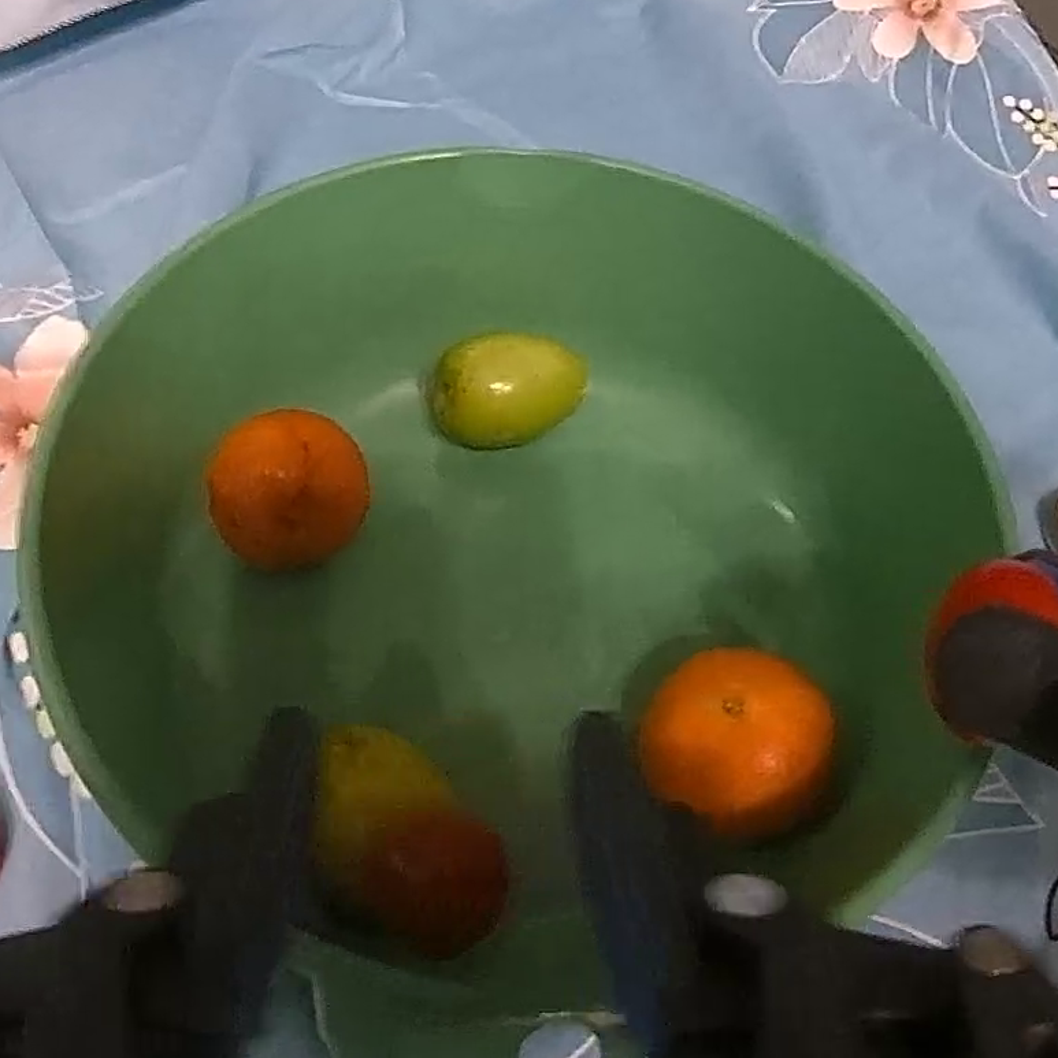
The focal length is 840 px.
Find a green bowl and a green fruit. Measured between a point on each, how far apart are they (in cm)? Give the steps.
Green bowl: pixel (726, 271), depth ≈ 21.6 cm
Green fruit: pixel (502, 390), depth ≈ 23.3 cm
Difference in the image plane ≈ 6.9 cm
Depth difference = 23.3 - 21.6 = 1.7 cm
Straight-line distance = √(difference in the image plane² + depth difference²) = √(6.9² + 1.7²) = 7.1 cm
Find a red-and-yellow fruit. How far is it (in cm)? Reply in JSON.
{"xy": [403, 839], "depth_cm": 15.0}
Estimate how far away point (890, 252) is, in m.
0.335
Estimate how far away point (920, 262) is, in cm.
33.6
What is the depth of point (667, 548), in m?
0.231
